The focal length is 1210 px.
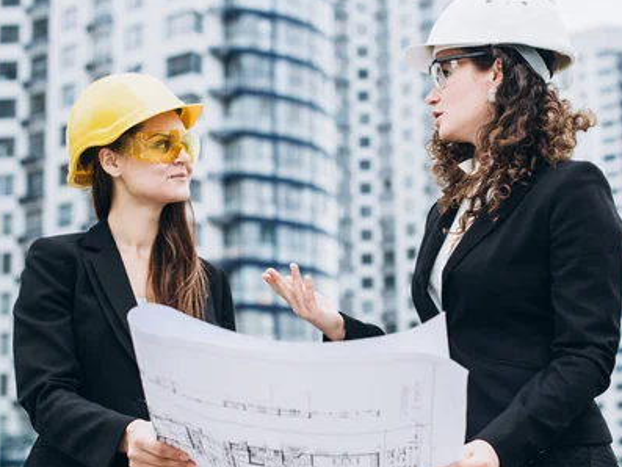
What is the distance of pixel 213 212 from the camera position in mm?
56188

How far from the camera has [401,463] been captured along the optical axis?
1.94m

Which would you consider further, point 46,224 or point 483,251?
point 46,224

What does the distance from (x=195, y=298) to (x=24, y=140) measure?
6109 centimetres

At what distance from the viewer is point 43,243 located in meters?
2.82

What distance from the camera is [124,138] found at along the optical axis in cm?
295

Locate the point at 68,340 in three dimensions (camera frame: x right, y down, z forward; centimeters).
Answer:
(-54, 24, 267)

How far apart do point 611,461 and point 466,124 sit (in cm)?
81

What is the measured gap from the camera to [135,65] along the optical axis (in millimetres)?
57416

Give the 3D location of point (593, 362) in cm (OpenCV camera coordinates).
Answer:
(53, 24, 226)

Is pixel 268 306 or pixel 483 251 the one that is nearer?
pixel 483 251

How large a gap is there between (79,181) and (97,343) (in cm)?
55

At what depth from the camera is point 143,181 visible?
116 inches

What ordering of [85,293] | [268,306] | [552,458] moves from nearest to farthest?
1. [552,458]
2. [85,293]
3. [268,306]

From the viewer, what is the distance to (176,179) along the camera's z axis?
2972 millimetres

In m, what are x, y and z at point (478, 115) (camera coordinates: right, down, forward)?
(0.38, -0.27, 2.71)

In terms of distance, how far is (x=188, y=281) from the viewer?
2.92 metres

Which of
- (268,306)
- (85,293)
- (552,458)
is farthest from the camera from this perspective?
(268,306)

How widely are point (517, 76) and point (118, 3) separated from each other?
57859 millimetres

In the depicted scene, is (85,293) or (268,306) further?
(268,306)

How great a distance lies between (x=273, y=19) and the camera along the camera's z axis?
58.9 meters

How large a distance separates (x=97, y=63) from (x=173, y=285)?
188ft

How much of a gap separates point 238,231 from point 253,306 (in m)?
3.63
